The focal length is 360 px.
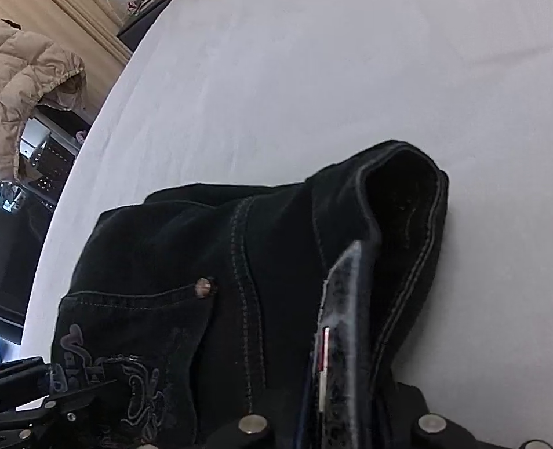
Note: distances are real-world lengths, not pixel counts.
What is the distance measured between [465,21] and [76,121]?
1.781 metres

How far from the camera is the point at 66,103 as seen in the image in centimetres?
141.3

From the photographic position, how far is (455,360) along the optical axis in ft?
0.473

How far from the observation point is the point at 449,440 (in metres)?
0.060

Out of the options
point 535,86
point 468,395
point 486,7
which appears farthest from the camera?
point 486,7

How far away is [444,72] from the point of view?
0.249 metres

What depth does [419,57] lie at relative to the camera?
0.895 ft

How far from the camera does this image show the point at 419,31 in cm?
29.4

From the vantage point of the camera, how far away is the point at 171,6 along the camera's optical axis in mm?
957

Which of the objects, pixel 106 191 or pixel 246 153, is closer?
pixel 246 153

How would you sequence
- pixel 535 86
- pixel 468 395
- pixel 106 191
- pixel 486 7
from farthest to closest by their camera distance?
pixel 106 191 > pixel 486 7 > pixel 535 86 > pixel 468 395

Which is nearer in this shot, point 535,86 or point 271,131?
point 535,86

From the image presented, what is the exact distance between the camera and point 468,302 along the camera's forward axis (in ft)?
0.506

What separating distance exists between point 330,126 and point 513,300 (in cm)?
19.4

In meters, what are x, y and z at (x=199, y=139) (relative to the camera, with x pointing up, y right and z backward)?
(0.094, -0.087, -0.382)

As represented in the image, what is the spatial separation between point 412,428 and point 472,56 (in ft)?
0.946

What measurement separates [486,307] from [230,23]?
23.15 inches

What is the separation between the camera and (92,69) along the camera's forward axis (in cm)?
161.6

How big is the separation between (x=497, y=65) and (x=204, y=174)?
278mm

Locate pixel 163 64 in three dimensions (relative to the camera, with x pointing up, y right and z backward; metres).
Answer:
(0.307, -0.226, -0.616)

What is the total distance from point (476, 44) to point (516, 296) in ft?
0.746

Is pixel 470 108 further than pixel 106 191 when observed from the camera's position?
No

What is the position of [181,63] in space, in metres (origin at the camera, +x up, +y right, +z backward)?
(0.277, -0.173, -0.560)
